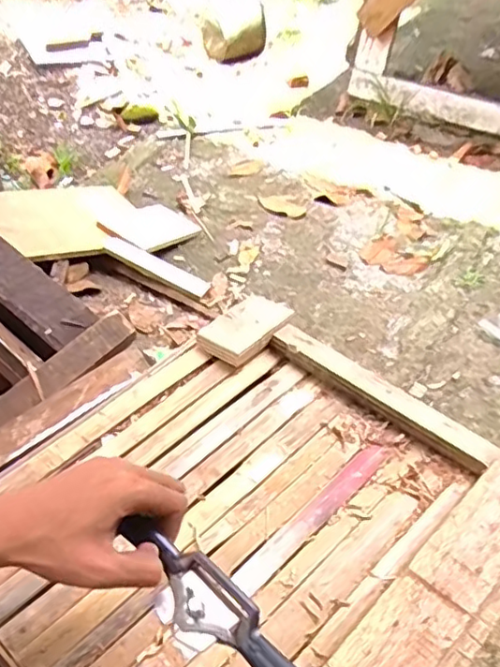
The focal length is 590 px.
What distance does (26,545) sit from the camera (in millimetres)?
303

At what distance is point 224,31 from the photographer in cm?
222.6

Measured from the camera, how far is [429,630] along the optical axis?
404 millimetres

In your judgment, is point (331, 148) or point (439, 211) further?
point (331, 148)

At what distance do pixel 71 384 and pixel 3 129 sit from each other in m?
1.16

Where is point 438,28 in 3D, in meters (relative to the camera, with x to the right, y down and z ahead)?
(0.647, -1.059, 2.567)

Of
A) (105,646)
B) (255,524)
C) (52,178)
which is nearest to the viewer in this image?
(105,646)

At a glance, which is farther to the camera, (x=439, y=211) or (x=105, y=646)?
(x=439, y=211)

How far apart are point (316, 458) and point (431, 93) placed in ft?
5.73

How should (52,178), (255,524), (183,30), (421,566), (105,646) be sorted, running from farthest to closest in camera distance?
(183,30)
(52,178)
(255,524)
(421,566)
(105,646)

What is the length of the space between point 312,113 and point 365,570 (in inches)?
70.21

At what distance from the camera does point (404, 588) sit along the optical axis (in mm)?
425

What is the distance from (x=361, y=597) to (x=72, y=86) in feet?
6.35

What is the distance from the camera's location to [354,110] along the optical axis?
2.06 meters

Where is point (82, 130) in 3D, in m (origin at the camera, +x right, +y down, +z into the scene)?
(-0.513, -0.594, 1.870)

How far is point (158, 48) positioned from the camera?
7.457ft

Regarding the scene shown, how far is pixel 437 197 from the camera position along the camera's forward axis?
5.904 ft

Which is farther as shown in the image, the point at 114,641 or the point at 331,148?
the point at 331,148

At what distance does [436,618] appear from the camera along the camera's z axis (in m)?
0.41

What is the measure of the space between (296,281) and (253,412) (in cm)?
89.8

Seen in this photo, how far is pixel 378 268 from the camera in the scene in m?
1.53

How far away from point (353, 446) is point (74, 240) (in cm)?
101.5

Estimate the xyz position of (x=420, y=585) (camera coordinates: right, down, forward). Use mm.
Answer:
(124, 184, 428)
